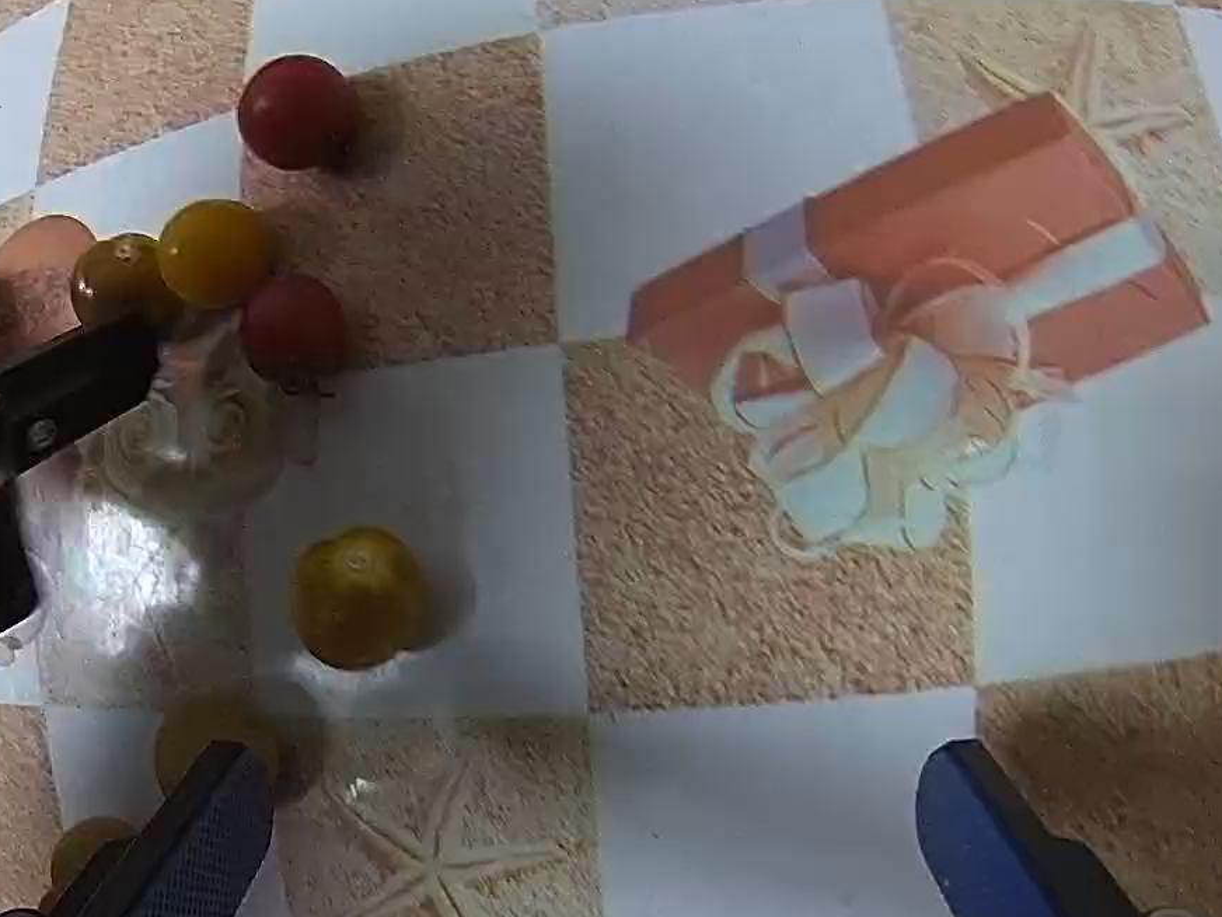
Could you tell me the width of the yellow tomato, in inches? I'd say 0.9 in.
